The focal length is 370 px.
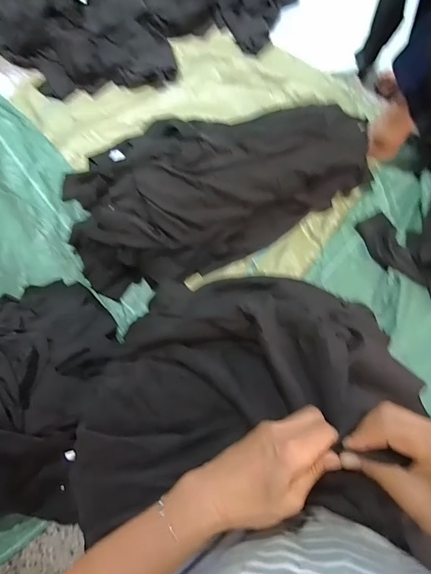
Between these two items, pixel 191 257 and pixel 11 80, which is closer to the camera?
pixel 191 257

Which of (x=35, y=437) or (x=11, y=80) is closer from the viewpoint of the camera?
(x=35, y=437)

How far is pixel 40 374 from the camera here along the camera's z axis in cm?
74.8

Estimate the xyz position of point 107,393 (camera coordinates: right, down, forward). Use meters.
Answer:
(-0.136, 0.135, 0.462)

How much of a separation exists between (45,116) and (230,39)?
0.583 m

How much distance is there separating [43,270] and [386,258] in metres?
0.846

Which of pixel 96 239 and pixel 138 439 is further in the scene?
pixel 96 239

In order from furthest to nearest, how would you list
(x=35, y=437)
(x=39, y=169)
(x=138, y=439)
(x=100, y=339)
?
(x=39, y=169)
(x=100, y=339)
(x=35, y=437)
(x=138, y=439)

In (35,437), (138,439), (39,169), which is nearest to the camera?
(138,439)

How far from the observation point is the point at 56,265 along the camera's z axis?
94.2 centimetres

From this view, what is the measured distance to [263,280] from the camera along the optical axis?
532mm

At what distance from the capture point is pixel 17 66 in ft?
3.518

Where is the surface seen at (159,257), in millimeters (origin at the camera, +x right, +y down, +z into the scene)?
(-132, -71, 872)

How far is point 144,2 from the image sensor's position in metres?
1.027

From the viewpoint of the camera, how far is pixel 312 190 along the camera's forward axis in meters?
0.884

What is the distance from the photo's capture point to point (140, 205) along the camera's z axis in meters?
0.833

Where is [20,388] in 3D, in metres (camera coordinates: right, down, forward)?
(-0.371, 0.193, 0.696)

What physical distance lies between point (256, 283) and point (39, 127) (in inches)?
34.35

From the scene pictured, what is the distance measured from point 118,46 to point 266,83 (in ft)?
1.392

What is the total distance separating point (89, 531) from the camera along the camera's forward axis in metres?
0.457

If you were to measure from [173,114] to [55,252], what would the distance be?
497mm

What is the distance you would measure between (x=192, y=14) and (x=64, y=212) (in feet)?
2.266

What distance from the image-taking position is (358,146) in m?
0.893
